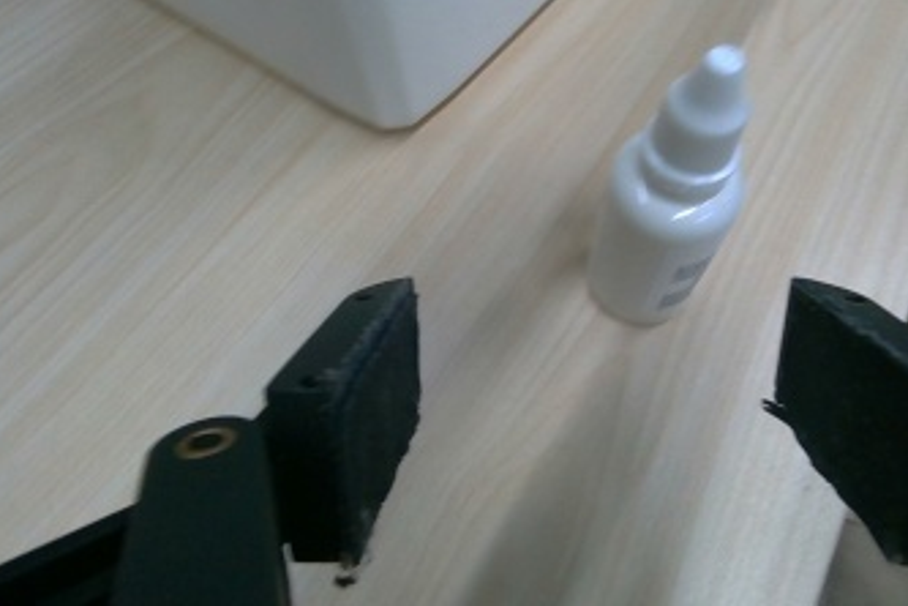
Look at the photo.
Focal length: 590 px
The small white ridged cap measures 0.6 inches across.
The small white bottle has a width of 1.1 inches.
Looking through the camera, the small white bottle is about 4.8 inches away.
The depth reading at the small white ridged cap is 4.2 inches.
